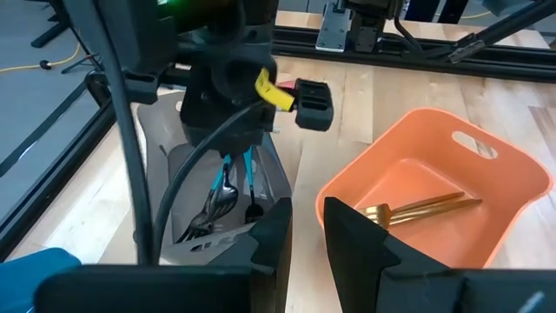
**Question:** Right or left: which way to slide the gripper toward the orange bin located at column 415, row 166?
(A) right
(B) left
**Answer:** A

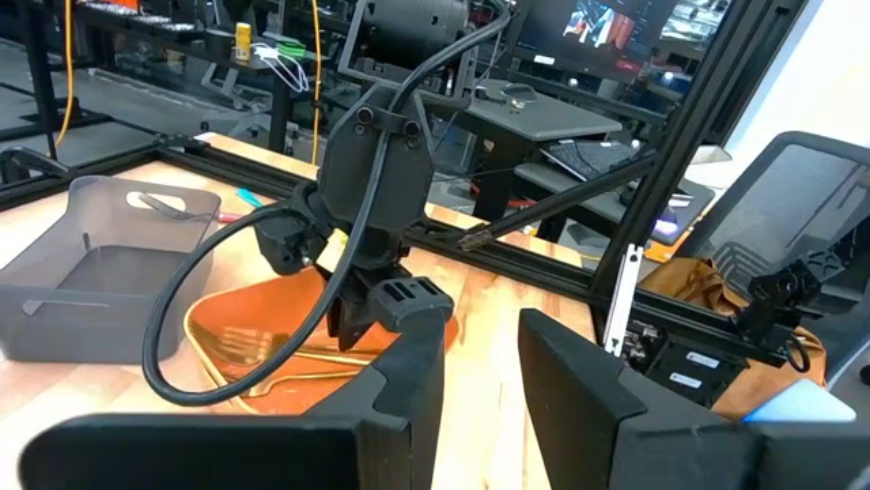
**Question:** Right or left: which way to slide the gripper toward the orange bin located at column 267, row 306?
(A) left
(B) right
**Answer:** A

